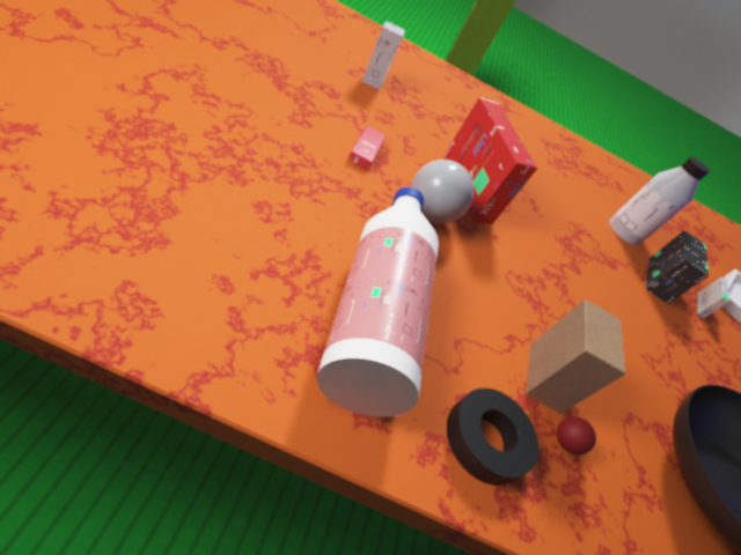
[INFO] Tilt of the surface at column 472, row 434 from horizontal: 0°
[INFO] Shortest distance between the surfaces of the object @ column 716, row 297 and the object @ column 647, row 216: 4 in
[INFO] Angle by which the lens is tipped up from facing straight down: 46°
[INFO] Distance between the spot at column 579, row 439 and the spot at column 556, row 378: 2 in
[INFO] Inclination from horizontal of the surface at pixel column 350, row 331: 49°
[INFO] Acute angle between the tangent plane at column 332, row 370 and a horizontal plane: 90°
